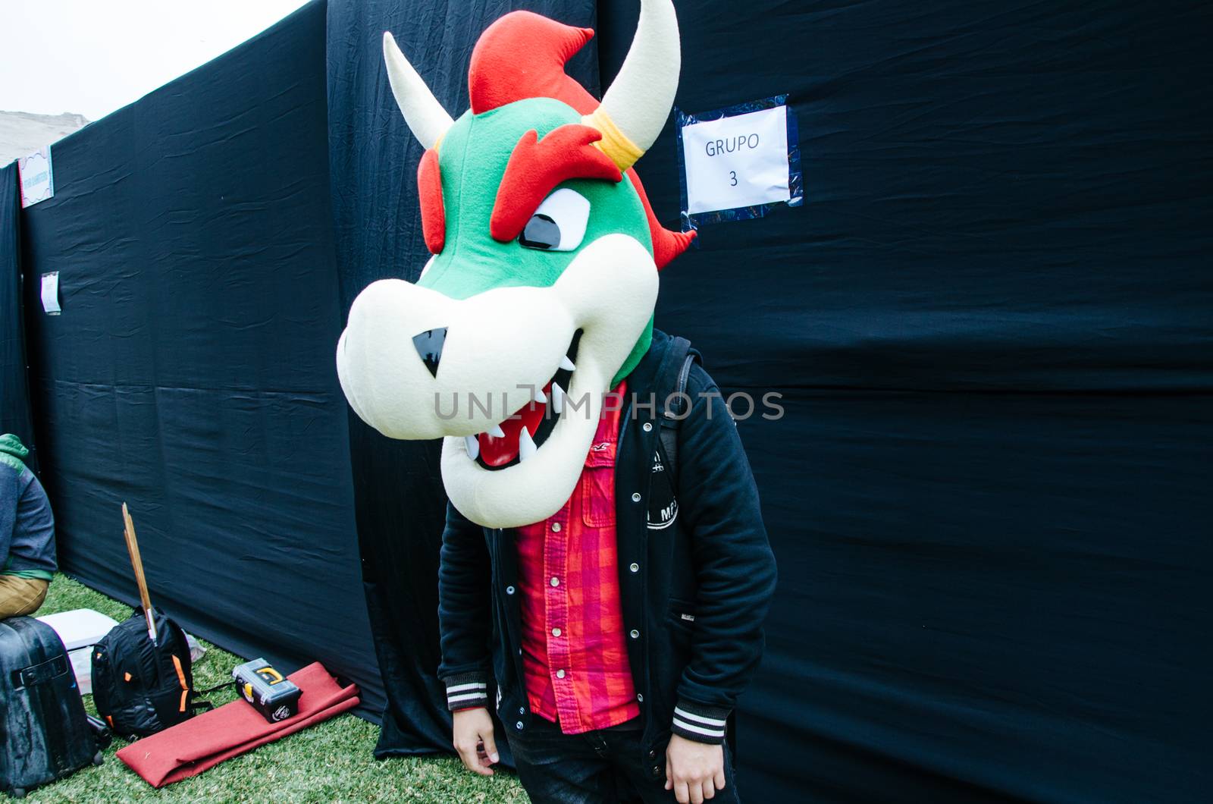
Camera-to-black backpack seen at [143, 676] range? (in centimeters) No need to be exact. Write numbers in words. two hundred eighty-eight centimetres
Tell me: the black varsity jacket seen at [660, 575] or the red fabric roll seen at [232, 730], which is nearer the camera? the black varsity jacket
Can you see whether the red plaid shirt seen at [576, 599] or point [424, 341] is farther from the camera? the red plaid shirt seen at [576, 599]
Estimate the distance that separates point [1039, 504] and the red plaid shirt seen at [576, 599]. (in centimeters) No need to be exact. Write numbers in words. one hundred one centimetres
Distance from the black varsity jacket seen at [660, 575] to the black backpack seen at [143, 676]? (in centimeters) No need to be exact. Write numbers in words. two hundred thirty-one centimetres
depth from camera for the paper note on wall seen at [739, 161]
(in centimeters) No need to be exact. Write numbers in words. one hundred ninety-seven centimetres
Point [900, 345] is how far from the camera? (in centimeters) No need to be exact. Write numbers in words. one hundred eighty-six centimetres
